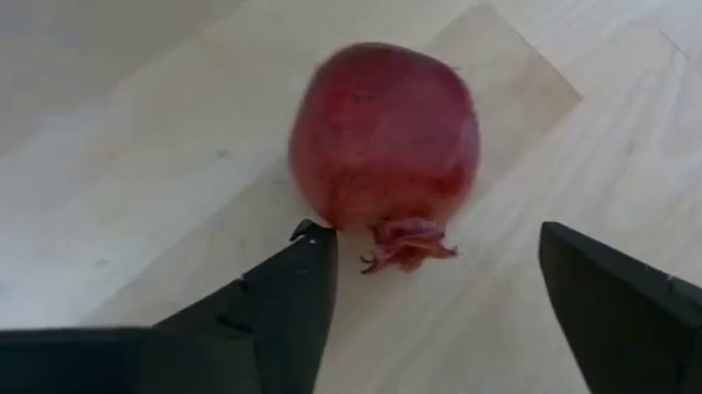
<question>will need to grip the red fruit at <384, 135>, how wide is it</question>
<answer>about 1.8 inches</answer>
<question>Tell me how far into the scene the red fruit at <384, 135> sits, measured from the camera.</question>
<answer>about 3.7 inches</answer>
